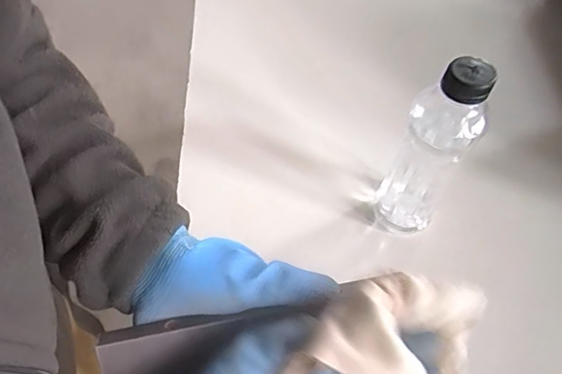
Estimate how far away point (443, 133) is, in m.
0.47
